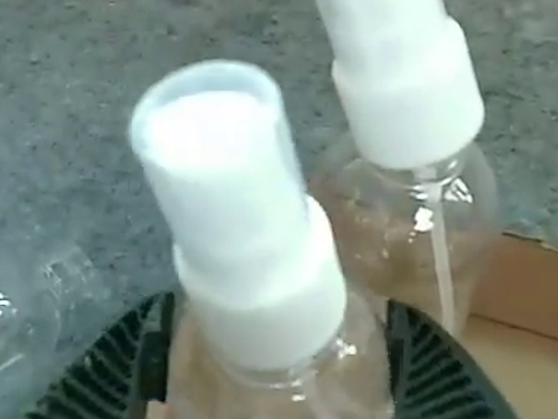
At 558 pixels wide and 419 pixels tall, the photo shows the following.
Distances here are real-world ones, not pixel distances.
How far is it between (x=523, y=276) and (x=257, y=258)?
0.130m

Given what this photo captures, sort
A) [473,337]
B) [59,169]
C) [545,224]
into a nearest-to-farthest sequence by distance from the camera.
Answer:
[473,337], [545,224], [59,169]

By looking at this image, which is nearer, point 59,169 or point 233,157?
point 233,157

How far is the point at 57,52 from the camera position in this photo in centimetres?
29.8

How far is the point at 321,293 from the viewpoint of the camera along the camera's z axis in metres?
0.092

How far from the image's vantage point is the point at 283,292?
88 millimetres

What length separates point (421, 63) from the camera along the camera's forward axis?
0.102m

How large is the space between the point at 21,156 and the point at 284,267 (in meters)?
0.208

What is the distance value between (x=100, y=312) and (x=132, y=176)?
0.190ft

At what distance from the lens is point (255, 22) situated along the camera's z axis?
304 millimetres

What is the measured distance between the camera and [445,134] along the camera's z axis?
109 mm

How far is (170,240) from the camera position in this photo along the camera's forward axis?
23.8 cm

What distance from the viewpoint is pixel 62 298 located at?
227 millimetres

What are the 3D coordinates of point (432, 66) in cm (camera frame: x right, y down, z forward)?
(2.4, -2.2, 10.2)

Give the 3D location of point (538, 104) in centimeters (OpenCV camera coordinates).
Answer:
(10.4, -4.2, 26.7)

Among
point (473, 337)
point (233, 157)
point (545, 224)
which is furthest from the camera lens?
point (545, 224)

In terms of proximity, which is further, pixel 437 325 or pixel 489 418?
pixel 437 325

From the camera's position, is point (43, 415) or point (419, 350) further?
point (419, 350)

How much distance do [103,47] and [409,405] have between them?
247mm

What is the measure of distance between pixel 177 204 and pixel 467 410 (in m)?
0.051

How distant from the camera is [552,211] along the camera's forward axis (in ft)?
0.781

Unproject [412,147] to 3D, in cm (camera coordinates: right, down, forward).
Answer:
(2.2, -1.0, 11.1)

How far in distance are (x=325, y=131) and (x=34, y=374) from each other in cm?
13.9
